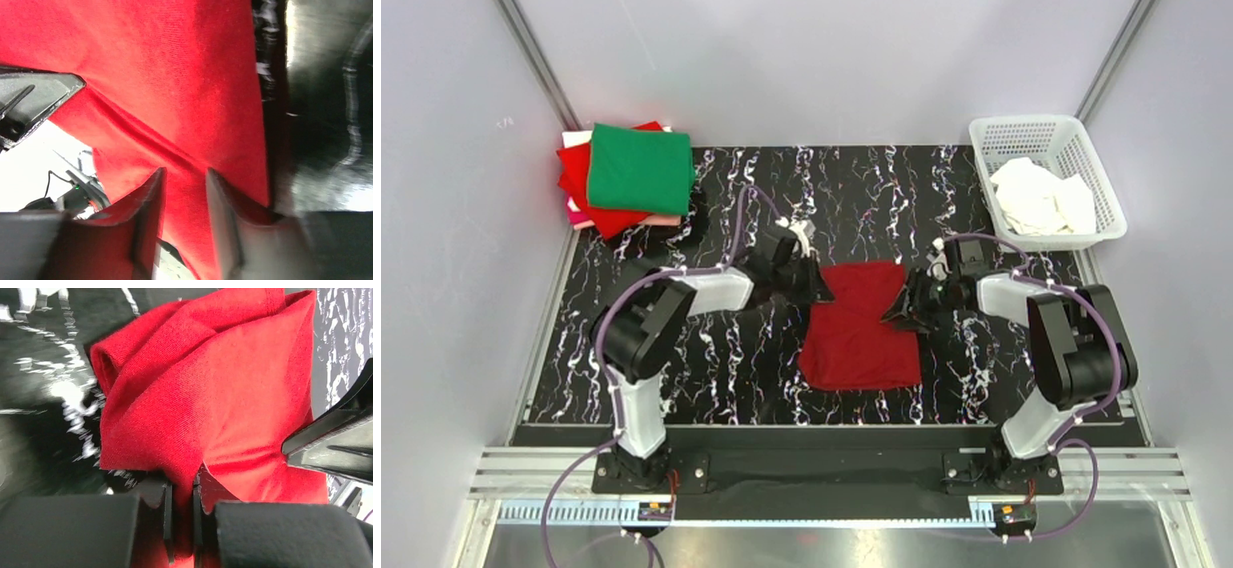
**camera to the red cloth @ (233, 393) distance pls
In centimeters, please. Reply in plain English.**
Looks like 15.7cm.

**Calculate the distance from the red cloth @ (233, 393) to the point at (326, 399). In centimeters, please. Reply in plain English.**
About 20.8cm, straight-line.

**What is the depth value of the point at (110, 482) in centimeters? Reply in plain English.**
Its depth is about 13.3cm.

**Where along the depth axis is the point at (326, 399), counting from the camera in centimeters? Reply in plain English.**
29.8cm from the camera.

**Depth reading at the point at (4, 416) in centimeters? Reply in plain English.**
9.8cm, roughly.

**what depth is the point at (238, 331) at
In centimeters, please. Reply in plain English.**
Depth: 14.5cm.

